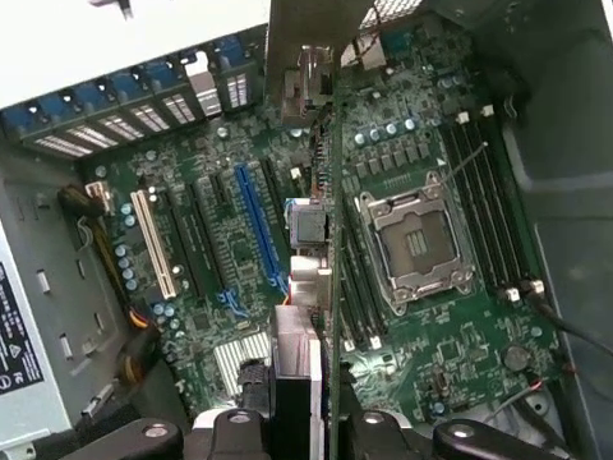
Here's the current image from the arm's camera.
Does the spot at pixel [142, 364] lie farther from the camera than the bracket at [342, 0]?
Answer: yes
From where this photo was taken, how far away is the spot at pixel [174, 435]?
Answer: approximately 97 mm
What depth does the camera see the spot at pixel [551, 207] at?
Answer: approximately 385 mm
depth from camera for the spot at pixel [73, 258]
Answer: approximately 319 mm
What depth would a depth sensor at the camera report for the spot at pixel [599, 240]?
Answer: approximately 341 mm
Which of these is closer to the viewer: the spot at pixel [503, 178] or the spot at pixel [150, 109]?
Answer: the spot at pixel [150, 109]
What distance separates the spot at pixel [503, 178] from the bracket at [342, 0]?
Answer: approximately 343 mm
